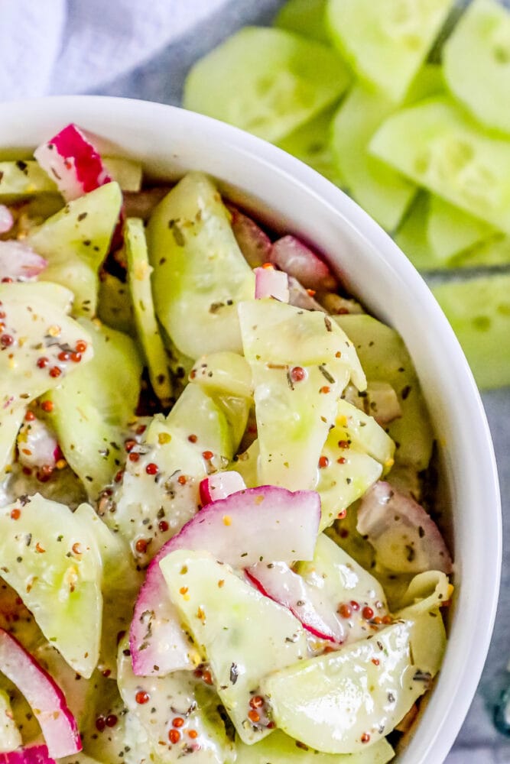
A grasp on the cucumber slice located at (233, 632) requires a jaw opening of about 1.6 cm.
